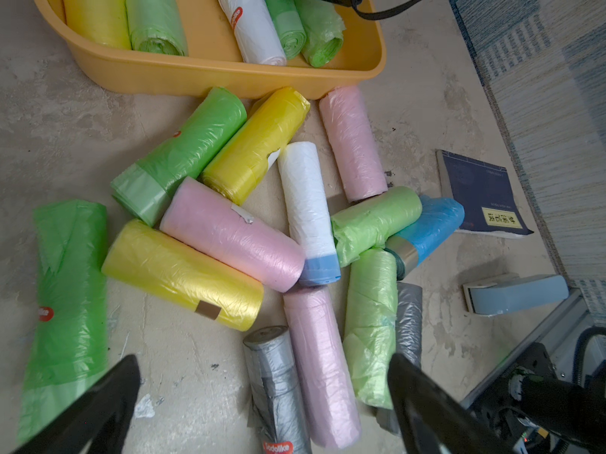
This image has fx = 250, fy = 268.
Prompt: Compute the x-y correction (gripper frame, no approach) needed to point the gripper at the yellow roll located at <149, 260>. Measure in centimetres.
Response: 8.8 centimetres left, then 2.5 centimetres down

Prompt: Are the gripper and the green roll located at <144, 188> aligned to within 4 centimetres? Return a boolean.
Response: false

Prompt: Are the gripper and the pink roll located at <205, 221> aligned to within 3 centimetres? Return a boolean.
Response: false

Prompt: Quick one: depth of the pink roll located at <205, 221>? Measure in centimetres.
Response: approx. 21.2 centimetres

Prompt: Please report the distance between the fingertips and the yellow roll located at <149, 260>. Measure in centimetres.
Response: approx. 13.4 centimetres

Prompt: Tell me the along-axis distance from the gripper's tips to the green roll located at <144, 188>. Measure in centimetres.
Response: approx. 13.5 centimetres

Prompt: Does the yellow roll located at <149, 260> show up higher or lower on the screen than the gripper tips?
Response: higher

